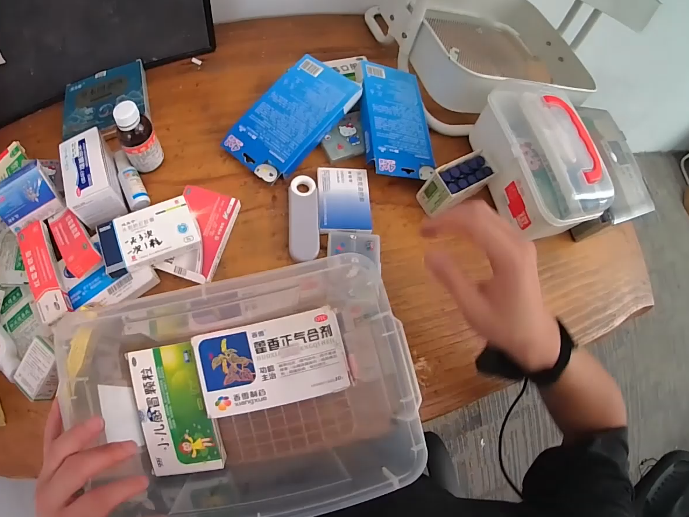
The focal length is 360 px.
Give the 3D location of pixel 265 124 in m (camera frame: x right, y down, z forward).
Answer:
(-0.102, -0.179, 0.446)

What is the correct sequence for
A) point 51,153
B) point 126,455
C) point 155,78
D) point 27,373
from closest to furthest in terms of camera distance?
1. point 126,455
2. point 27,373
3. point 51,153
4. point 155,78

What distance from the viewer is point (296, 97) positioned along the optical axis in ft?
1.49

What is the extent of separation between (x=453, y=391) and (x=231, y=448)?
10.97 inches

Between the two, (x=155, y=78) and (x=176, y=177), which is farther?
(x=155, y=78)

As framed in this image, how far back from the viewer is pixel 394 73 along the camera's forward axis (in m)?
0.50

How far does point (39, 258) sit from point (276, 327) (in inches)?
11.89

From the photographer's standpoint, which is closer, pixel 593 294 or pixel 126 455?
pixel 126 455

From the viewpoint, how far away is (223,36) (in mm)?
532

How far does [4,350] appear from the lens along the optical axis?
28.5 cm

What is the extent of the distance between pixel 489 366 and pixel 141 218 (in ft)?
1.39

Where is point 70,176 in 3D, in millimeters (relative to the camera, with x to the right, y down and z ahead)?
(-326, -98, 329)

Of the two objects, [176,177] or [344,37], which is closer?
[176,177]

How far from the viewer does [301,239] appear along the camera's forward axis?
1.400ft

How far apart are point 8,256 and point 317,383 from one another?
1.415ft

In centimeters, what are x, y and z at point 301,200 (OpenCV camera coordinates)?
(-5.3, -7.2, 44.2)

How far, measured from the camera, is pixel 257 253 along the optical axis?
1.382ft

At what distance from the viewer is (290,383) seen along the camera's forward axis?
0.34m

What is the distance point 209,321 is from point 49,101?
496mm

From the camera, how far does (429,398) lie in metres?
0.42

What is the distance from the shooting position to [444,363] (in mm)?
430

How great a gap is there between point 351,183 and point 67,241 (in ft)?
1.19

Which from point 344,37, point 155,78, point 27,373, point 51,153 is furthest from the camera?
point 344,37
